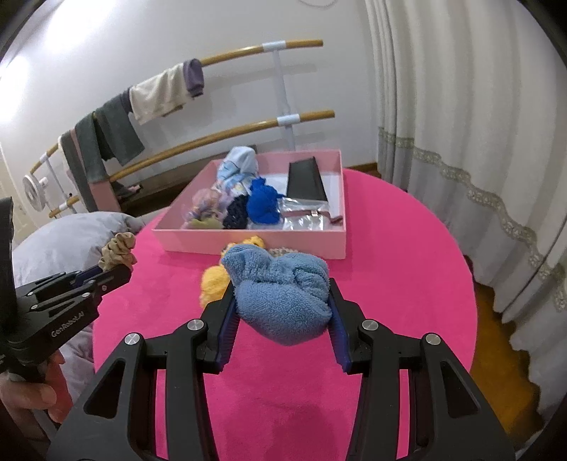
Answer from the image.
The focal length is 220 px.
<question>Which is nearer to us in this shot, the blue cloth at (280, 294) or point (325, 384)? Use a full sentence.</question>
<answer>Comparing how far the blue cloth at (280, 294) and point (325, 384) are from the camera, the nearer is the blue cloth at (280, 294).</answer>
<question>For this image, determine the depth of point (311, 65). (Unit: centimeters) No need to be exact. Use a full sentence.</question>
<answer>Point (311, 65) sits 123 cm from the camera.</answer>
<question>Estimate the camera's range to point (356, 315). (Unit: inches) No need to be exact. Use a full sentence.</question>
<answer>Relative to the camera, point (356, 315) sits at a depth of 3 in.</answer>
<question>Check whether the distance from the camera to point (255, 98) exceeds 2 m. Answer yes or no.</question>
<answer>no</answer>
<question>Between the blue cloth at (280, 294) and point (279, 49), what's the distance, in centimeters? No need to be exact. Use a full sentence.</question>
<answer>Between the blue cloth at (280, 294) and point (279, 49), the distance is 134 cm.</answer>
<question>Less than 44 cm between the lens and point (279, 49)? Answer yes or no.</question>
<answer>no</answer>
